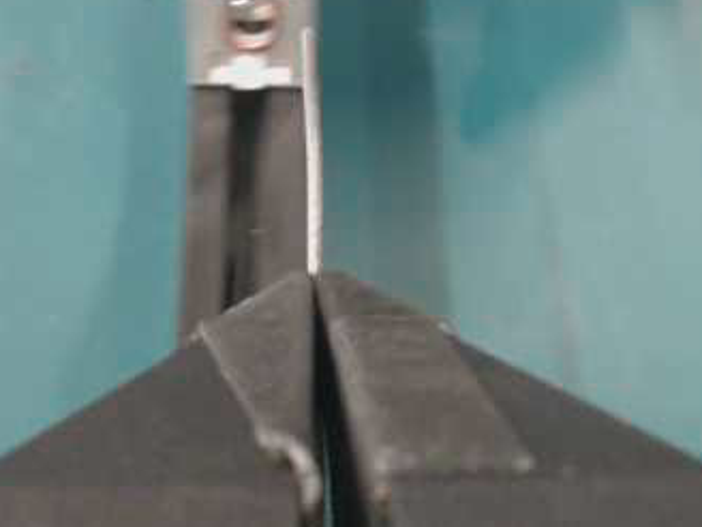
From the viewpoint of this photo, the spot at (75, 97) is 27.7 cm away.
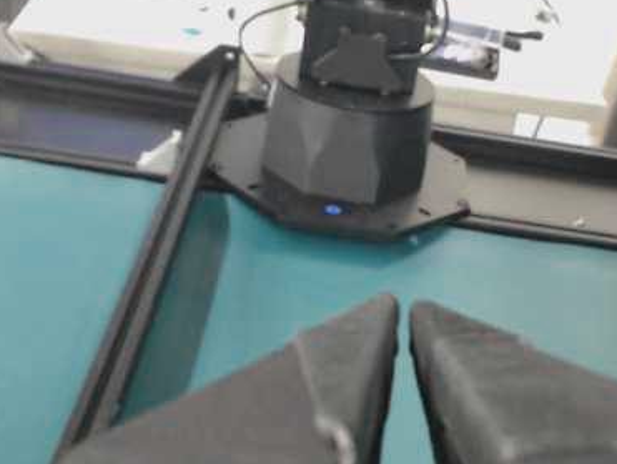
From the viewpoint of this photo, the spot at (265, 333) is 68.9 cm away.
